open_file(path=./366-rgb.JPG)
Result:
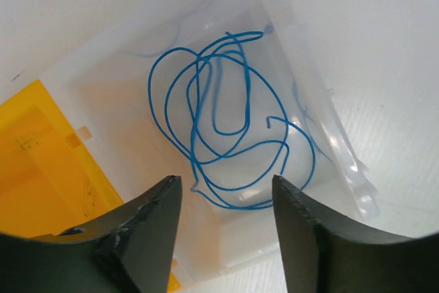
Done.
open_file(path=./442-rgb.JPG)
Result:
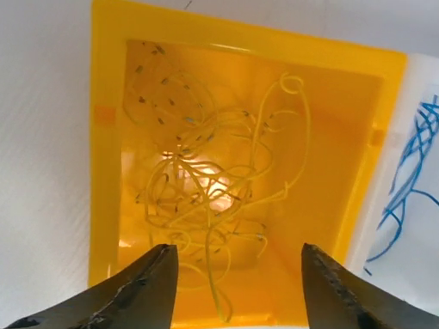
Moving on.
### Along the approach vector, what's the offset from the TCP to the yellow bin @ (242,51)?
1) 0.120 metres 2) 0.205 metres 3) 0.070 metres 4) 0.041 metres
4

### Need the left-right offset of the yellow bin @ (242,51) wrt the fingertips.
Right 0.001 metres.

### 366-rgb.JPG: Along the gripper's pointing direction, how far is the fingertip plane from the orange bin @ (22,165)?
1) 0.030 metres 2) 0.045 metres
2

